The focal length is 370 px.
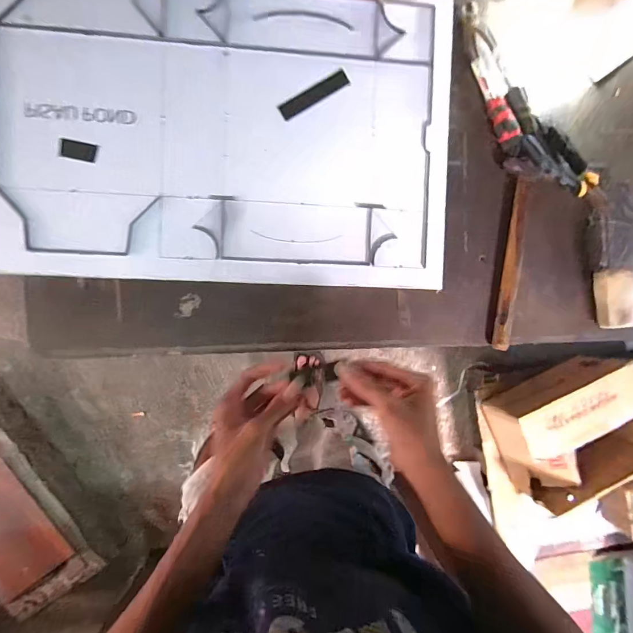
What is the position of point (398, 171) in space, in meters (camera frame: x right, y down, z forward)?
(0.114, -0.202, 0.511)

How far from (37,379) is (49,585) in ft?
2.017

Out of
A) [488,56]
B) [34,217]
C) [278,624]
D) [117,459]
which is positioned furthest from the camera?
[117,459]

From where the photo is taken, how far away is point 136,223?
0.484 metres

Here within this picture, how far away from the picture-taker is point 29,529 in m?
1.130

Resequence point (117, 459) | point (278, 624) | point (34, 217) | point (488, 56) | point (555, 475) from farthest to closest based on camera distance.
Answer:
1. point (117, 459)
2. point (555, 475)
3. point (488, 56)
4. point (34, 217)
5. point (278, 624)

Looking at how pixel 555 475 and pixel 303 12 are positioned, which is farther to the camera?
pixel 555 475

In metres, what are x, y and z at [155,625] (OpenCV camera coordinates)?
(-0.132, 0.254, 0.306)

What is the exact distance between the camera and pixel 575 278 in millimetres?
560

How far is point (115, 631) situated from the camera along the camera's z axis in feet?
1.010

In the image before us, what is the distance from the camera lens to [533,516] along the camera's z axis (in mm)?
1202

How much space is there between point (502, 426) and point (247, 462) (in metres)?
1.063

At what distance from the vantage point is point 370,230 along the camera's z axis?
0.510 m

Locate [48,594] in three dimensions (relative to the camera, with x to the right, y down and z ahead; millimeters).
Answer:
(-801, 831, 1118)

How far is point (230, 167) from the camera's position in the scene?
493mm

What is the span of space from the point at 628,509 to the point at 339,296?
1.281 metres

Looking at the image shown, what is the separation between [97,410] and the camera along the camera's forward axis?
1.241 meters

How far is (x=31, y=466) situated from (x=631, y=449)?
5.882 feet

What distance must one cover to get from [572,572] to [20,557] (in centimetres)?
177.6

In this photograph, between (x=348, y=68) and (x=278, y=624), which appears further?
(x=348, y=68)

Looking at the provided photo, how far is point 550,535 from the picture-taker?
1.218m

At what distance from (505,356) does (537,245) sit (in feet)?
3.349

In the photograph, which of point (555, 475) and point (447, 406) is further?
point (447, 406)
